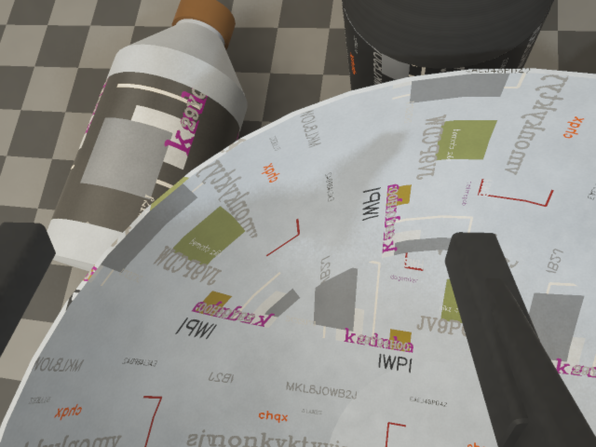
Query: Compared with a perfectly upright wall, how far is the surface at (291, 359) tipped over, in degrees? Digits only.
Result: 46
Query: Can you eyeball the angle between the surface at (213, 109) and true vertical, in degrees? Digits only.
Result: 32
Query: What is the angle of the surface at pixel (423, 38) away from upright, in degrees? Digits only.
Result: 0
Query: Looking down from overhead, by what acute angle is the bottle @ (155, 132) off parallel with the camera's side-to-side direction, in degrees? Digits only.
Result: 76
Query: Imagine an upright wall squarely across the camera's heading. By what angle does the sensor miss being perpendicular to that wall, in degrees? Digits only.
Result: 19
